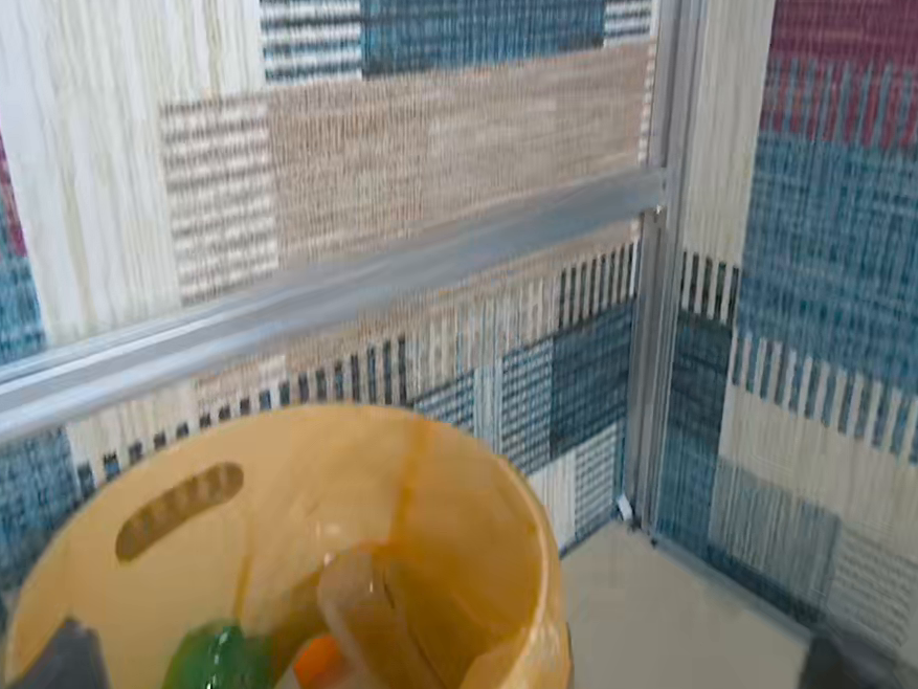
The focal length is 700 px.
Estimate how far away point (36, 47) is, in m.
0.339
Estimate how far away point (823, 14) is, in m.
0.576
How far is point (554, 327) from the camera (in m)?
0.687
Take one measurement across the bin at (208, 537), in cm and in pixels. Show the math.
Actual size ≈ 24.9 cm
Opposite edges: (5, 659), (568, 651)
Size in pixels = √((568 - 5)² + (659 - 651)²) = 563 px
